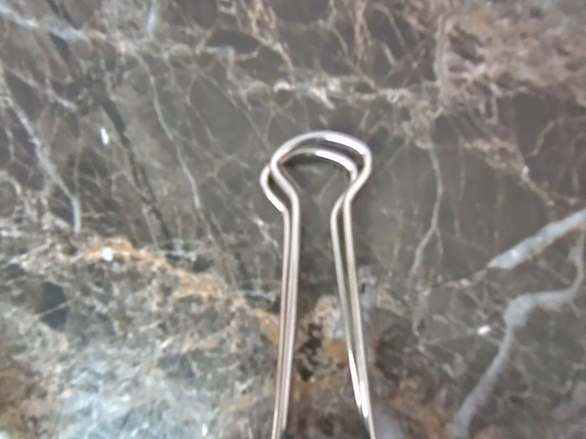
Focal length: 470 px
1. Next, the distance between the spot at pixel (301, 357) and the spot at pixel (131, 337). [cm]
3.8 centimeters
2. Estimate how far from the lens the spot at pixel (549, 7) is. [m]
0.105 meters
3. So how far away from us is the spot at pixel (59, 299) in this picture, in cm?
10.6 centimeters
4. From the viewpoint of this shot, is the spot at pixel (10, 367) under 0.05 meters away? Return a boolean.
false
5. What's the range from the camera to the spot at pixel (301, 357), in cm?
9.9 centimeters
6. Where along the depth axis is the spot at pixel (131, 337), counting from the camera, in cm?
10.3 centimeters
